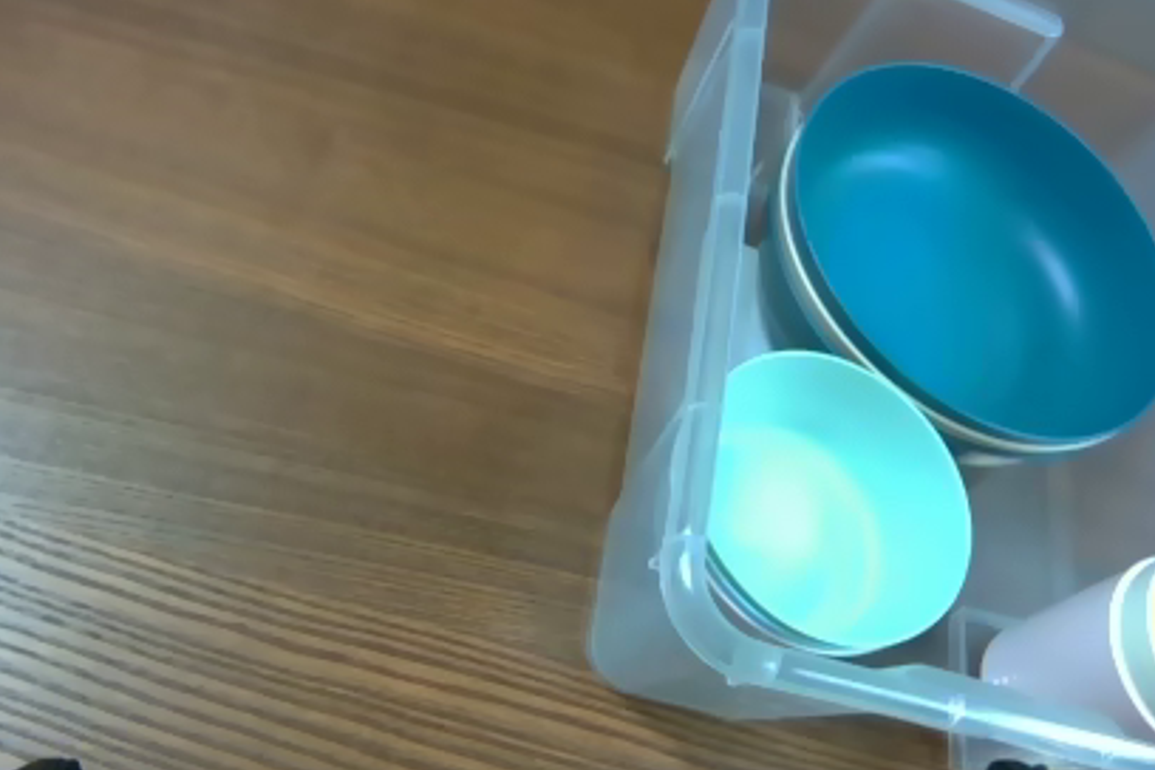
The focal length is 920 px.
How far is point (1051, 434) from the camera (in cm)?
40.0
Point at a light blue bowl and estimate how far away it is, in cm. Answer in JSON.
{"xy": [839, 505], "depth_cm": 39.5}
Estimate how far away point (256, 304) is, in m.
0.388
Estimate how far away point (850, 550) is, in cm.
38.6
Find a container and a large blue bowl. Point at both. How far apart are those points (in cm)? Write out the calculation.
Container: pixel (1147, 52), depth ≈ 45.1 cm
Large blue bowl: pixel (972, 236), depth ≈ 46.6 cm
Gap across the image ≈ 12.0 cm
Depth gap = 46.6 − 45.1 = 1.5 cm
Distance = √(gap across the image² + depth gap²) = √(12.0² + 1.5²) = 12.1 cm
